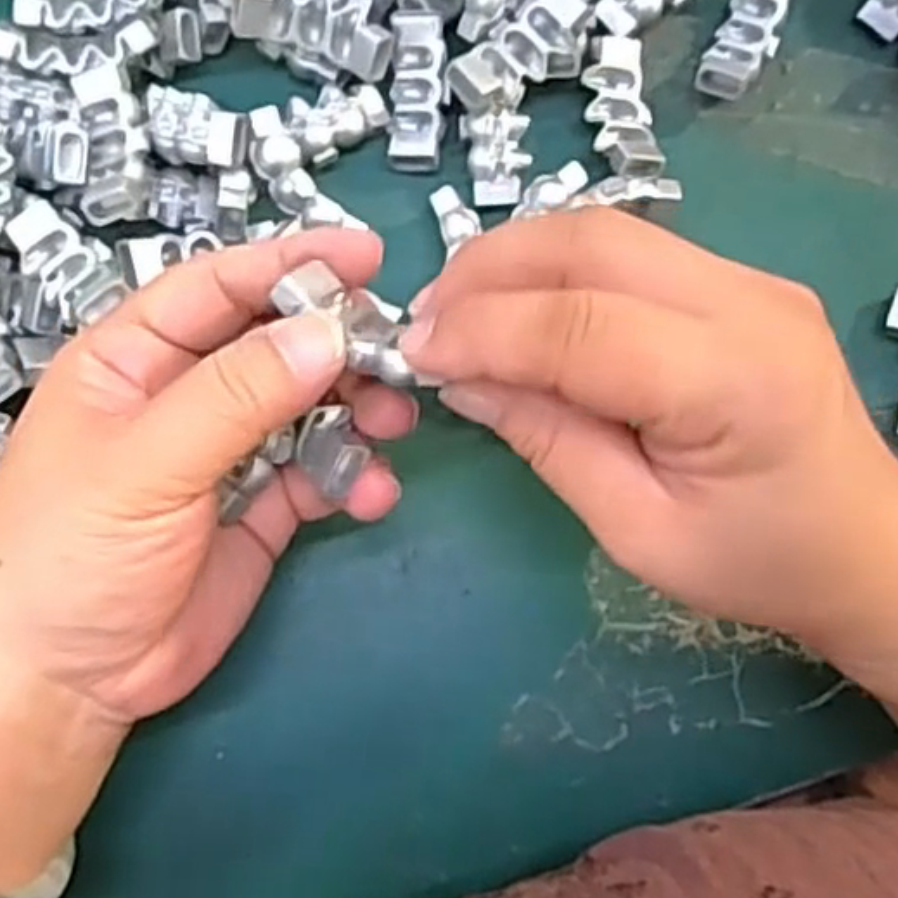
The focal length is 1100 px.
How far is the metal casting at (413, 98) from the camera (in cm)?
34.0
